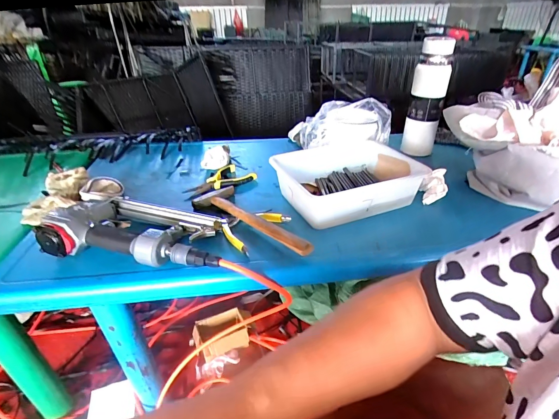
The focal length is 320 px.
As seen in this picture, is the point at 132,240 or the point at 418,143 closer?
the point at 132,240

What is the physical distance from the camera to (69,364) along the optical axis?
0.92 metres

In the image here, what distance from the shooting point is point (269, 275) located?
0.49 metres

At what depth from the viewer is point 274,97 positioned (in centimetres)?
219.2

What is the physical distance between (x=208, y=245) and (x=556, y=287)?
43.4cm

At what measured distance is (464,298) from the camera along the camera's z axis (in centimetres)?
24.3

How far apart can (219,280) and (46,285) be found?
0.797 feet

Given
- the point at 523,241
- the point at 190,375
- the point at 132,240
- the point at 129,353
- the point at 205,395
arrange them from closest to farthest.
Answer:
the point at 205,395 < the point at 523,241 < the point at 132,240 < the point at 129,353 < the point at 190,375

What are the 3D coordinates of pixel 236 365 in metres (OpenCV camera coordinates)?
(-0.116, 0.424, 0.876)

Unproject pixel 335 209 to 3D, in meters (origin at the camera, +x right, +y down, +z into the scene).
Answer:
(0.099, 0.001, 0.560)

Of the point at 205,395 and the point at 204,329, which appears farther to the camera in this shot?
the point at 204,329

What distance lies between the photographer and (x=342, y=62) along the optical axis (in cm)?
174.1

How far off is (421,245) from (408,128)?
1.449ft

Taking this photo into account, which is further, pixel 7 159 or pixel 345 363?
pixel 7 159

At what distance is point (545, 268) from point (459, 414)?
746 millimetres

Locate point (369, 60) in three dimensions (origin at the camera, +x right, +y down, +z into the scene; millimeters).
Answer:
(481, -796, 1727)

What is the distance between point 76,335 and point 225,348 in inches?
17.97

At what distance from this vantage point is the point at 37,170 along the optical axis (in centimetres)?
84.4

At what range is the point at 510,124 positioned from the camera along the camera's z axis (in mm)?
645

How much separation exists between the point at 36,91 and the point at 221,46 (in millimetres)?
1099

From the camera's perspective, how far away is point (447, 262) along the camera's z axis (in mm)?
275

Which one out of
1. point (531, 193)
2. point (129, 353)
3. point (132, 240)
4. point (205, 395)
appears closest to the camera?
point (205, 395)

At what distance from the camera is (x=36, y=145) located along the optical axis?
913 mm
